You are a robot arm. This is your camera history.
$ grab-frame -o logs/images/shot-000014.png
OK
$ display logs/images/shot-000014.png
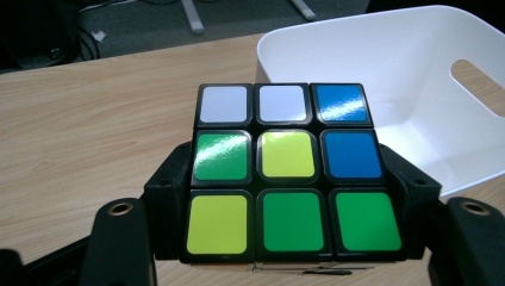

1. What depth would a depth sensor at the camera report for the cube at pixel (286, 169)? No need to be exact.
8 centimeters or so.
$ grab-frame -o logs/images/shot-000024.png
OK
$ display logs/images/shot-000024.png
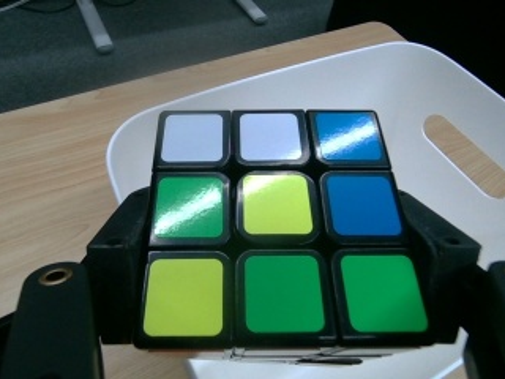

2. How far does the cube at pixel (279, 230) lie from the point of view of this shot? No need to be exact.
About 8 centimeters.
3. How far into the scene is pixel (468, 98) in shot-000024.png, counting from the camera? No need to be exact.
It's 26 centimeters away.
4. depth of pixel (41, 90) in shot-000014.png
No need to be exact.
Roughly 36 centimeters from the viewpoint.
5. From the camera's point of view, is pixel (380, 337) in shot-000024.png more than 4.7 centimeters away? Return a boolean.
True
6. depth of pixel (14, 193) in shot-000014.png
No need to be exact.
About 28 centimeters.
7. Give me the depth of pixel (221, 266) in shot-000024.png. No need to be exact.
It's about 7 centimeters away.
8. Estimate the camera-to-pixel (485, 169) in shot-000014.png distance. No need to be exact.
Its depth is about 29 centimeters.
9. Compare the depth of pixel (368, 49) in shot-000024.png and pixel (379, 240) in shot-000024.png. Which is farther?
Pixel (368, 49) in shot-000024.png, by depth.
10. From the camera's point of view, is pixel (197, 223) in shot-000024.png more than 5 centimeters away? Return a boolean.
True
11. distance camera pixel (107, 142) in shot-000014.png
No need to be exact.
Around 32 centimeters.
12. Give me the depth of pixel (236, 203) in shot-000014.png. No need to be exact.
Depth: 7 centimeters.
